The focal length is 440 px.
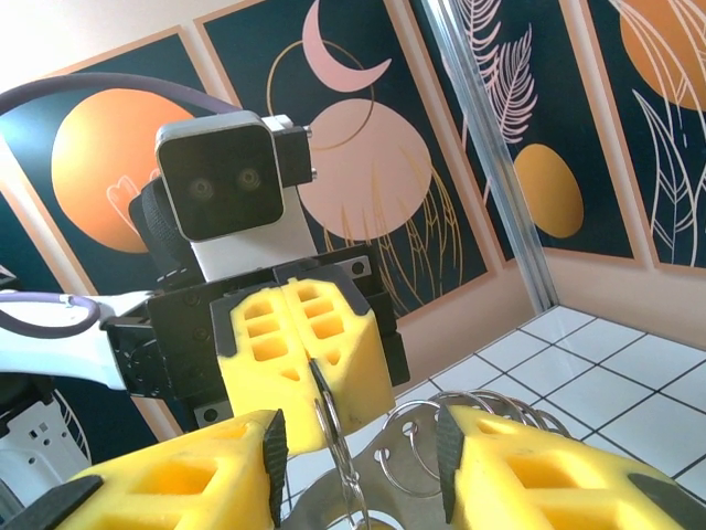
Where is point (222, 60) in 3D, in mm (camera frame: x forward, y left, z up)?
(712, 215, 344)

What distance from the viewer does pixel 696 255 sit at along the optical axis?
55.9 cm

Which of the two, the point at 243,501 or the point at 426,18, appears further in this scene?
the point at 426,18

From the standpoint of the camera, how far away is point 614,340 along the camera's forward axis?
68.1cm

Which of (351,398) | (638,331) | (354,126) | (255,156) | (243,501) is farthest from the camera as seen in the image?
(354,126)

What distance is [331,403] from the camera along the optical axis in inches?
4.45

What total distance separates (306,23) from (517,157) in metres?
0.443

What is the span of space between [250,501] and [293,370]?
0.056 m

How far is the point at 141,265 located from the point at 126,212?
0.294 feet

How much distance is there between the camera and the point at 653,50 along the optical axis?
0.490m

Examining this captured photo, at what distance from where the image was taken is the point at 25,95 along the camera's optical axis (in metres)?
0.232

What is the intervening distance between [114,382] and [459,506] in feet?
0.942

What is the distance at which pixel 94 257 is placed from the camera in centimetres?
70.6

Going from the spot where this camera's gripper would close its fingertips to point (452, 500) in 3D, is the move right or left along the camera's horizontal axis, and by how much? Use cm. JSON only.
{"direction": "right", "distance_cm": 1.7}

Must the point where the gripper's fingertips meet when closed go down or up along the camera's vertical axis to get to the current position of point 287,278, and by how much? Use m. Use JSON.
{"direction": "up", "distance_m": 0.031}

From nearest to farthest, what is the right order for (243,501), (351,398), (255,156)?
(243,501)
(351,398)
(255,156)

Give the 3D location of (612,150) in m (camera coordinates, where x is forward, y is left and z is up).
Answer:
(0.602, -0.362, 0.165)

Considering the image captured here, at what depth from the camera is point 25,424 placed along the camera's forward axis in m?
0.405

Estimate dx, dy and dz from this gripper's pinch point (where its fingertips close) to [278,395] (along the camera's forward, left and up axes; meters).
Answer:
(0.025, 0.022, 0.000)

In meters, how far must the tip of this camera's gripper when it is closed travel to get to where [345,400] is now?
0.023

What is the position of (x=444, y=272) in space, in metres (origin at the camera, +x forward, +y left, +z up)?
(0.862, -0.180, -0.005)

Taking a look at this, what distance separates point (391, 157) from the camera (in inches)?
31.74

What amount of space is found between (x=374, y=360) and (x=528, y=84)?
69.9 cm

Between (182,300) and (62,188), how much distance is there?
2.151 ft

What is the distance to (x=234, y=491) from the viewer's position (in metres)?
0.061

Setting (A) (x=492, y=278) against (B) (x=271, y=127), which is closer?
(B) (x=271, y=127)

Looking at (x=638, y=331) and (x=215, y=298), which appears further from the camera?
(x=638, y=331)
